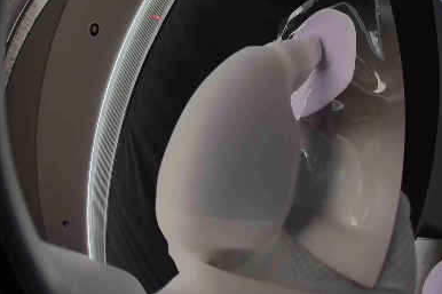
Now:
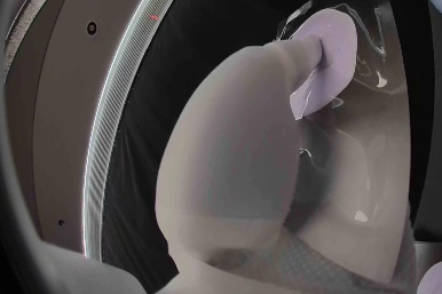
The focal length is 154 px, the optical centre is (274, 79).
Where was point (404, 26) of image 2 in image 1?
[407, 22]
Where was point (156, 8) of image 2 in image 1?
[158, 8]
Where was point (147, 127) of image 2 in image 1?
[150, 126]
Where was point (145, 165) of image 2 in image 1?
[149, 164]
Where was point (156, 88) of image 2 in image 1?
[159, 88]
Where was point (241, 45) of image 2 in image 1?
[242, 44]
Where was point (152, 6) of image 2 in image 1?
[154, 6]
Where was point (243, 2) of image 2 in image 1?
[244, 0]
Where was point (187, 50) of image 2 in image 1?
[189, 49]
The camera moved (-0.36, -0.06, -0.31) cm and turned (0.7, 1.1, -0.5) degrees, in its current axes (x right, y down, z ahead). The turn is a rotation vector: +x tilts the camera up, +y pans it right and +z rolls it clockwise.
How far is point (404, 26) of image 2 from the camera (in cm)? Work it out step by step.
Match in image 1: (407, 22)
Lens distortion: too large to triangulate
Depth: about 59.1 cm
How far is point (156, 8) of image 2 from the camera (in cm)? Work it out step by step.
Match in image 1: (158, 8)
Lens distortion: too large to triangulate
Depth: about 104.6 cm
